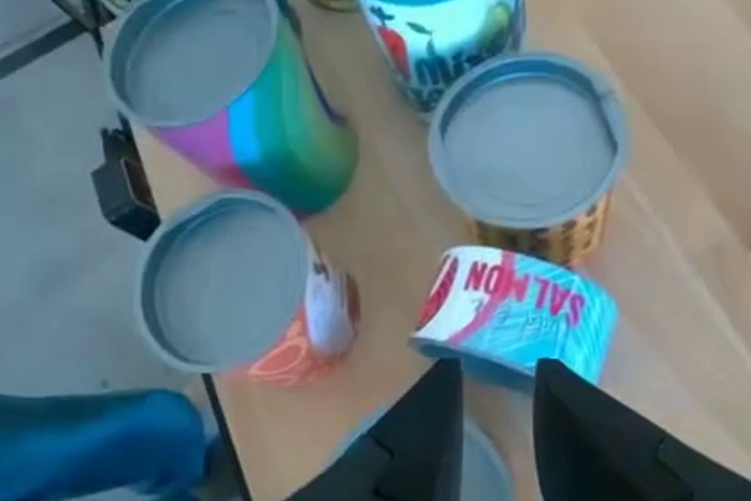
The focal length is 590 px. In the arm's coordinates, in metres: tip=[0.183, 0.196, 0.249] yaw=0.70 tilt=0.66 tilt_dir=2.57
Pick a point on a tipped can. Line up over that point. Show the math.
Tipped can: at (515, 318)
Spot straight below the gripper: (563, 419)
Gap right in the picture ≈ -0.005 m
Gap up in the picture ≈ 0.024 m
Picture right, in the arm's axes = (cos(yaw), sin(yaw)) = (cos(0.70), sin(0.70)) = (0.765, 0.644)
Picture up, in the arm's axes = (-sin(yaw), cos(yaw)) = (-0.644, 0.765)
Move = gap right · picture right + gap up · picture up = -0.005 · (0.765, 0.644) + 0.024 · (-0.644, 0.765) = (-0.019, 0.015) m
Goal = tip + move = (0.183, 0.196) + (-0.019, 0.015) = (0.164, 0.211) m
Distance to move = √((-0.019)² + 0.015²) = 0.024 m
Lined up to begin with (within 0.02 m)? 0.024 ≥ 0.02, so no
